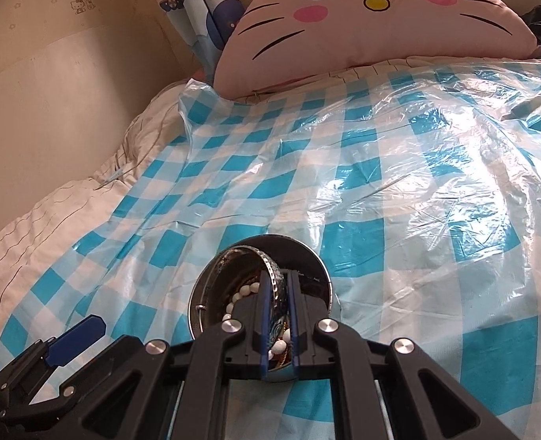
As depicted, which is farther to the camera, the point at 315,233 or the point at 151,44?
the point at 151,44

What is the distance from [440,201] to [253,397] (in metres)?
0.220

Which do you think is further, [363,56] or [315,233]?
[363,56]

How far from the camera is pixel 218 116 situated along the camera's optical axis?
2.073 feet

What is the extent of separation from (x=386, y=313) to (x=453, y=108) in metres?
0.344

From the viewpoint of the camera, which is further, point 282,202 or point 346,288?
point 282,202

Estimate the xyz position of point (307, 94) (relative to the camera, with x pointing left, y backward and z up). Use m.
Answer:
(-0.098, -0.588, 0.337)

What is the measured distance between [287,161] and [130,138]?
1.952ft

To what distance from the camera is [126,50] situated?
702 millimetres

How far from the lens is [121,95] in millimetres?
718

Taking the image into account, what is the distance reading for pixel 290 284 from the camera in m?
0.109

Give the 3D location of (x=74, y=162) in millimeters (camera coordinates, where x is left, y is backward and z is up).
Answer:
(640, -580, 186)

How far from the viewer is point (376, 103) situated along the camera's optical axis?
406 millimetres

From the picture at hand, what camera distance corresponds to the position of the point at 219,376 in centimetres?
5.6

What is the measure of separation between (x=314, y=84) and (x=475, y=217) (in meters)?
0.609

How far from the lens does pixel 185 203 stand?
38.2 cm

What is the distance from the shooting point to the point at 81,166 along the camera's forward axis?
604mm
